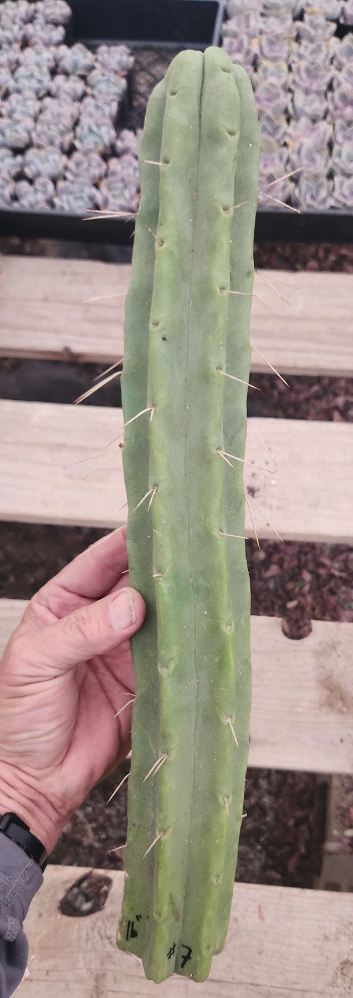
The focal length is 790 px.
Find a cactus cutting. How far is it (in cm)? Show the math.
Location: (188, 509)
Opposite edges: (180, 970), (201, 55)
Apparent size = √((201 - 180)² + (970 - 55)²) = 915 px
Real size ≈ 40.5 cm
Distance = focal length × real size / apparent size = 790 × 40.5 / 915 = 35.0 cm
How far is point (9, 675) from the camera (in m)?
0.436
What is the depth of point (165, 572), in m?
0.338
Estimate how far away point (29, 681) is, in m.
0.435
